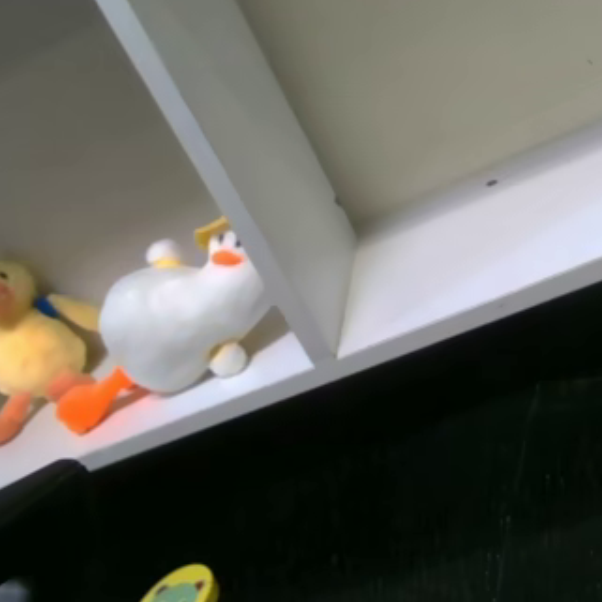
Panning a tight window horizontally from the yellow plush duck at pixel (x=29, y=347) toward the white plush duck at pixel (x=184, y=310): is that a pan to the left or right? right
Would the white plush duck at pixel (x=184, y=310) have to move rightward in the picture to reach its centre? yes
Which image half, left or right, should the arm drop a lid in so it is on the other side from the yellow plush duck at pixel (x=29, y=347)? right
